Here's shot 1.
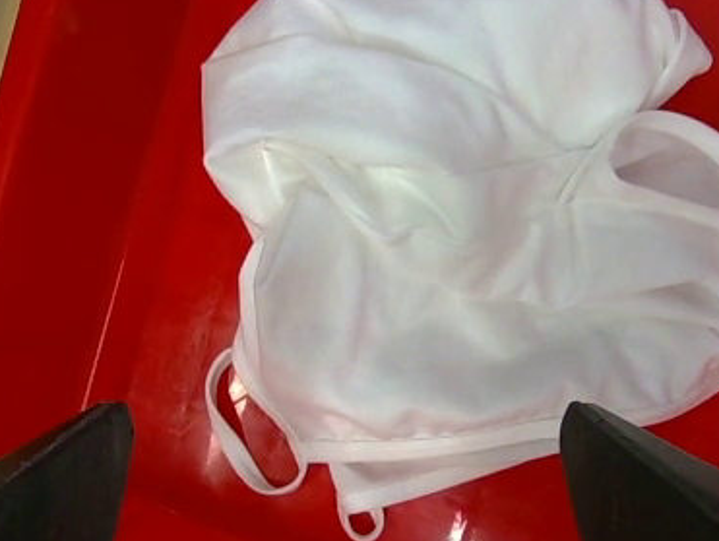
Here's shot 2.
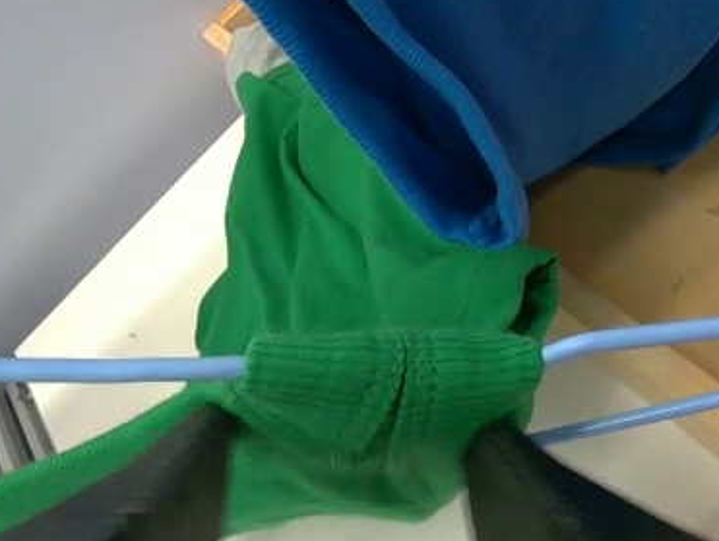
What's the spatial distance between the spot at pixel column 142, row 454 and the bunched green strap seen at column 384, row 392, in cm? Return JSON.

{"estimate_cm": 4.0}

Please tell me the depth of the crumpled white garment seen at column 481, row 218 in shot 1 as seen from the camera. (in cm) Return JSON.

{"estimate_cm": 24.9}

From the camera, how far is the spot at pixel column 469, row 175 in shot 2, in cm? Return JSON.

{"estimate_cm": 22.5}

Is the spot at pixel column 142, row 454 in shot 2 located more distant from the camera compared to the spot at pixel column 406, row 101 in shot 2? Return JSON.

{"estimate": false}

